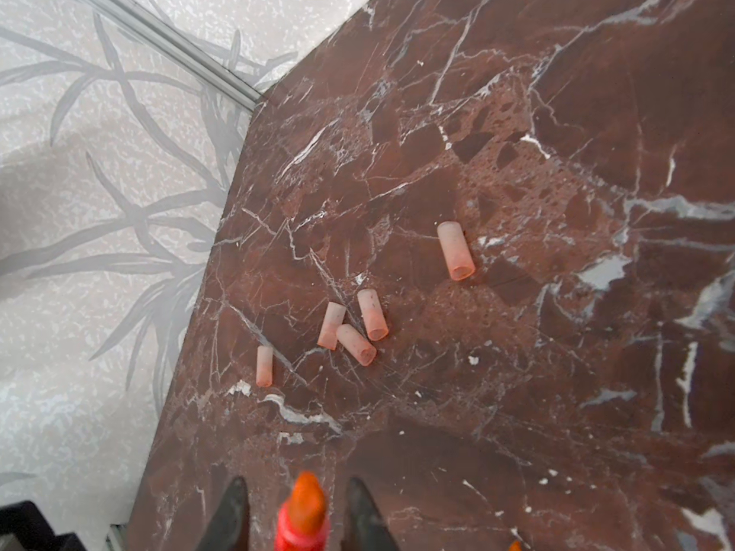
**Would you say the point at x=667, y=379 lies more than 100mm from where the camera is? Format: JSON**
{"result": true}

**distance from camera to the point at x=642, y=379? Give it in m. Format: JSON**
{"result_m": 0.202}

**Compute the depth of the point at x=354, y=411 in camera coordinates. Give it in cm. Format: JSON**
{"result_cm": 30.5}

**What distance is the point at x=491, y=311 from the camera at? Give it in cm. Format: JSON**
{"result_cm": 25.9}

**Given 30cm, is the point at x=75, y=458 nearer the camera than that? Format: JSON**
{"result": false}

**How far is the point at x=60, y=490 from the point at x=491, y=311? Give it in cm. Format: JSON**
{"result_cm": 63.5}

